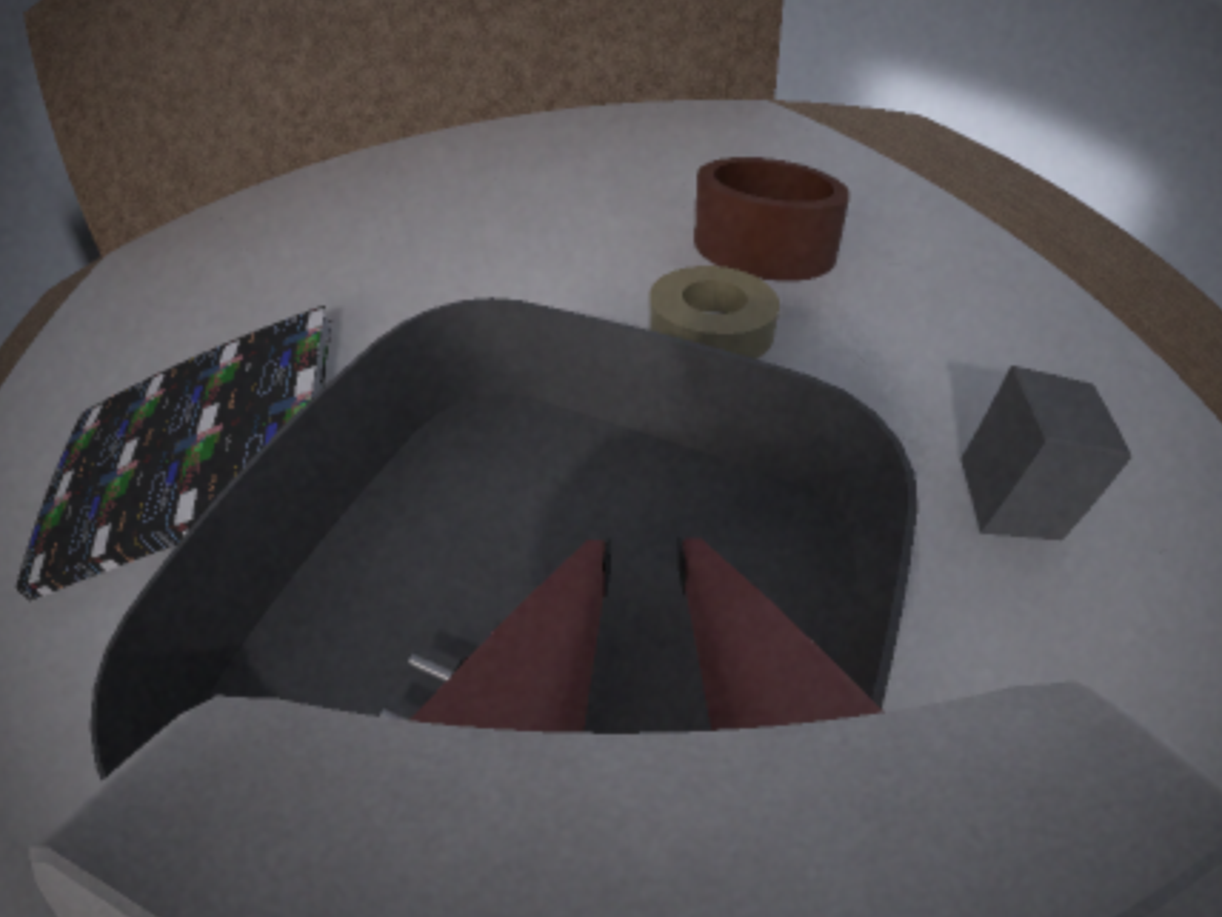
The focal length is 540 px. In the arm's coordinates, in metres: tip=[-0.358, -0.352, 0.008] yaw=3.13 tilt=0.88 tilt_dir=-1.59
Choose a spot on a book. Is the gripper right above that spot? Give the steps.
Book: at (169, 449)
Going straight down, the gripper lands at: (644, 572)
Error right in the picture ≈ -0.240 m
Error up in the picture ≈ 0.053 m
Picture right, in the arm's axes = (cos(yaw), sin(yaw)) = (cos(3.13), sin(3.13)) = (-1.000, 0.012)
Picture up, in the arm's axes = (-sin(yaw), cos(yaw)) = (-0.012, -1.000)
Move = error right * picture right + error up * picture up = -0.240 * (-1.000, 0.012) + 0.053 * (-0.012, -1.000) = (0.239, -0.056) m
Target = tip + move = (-0.358, -0.352) + (0.239, -0.056) = (-0.119, -0.408) m
Distance to move = sqrt(0.239^2 + (-0.056)^2) = 0.245 m
Lined up (within 0.02 m)? 0.245 >= 0.02, so no
